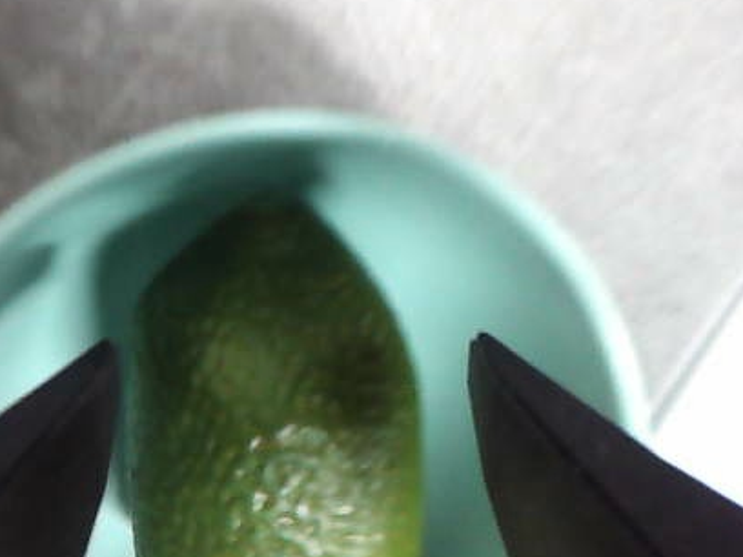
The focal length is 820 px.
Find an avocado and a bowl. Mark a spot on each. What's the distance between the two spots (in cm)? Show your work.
Avocado: at (272, 425), depth ≈ 12.0 cm
Bowl: at (503, 273), depth ≈ 16.5 cm
Gap in the image plane ≈ 4.7 cm
Depth gap = 16.5 - 12.0 = 4.5 cm
Distance = sqrt(gap in the image plane^2 + depth gap^2) = sqrt(4.7^2 + 4.5^2) = 6.5 cm
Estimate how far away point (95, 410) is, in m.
0.108
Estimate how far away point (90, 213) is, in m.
0.142
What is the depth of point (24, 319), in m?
0.149
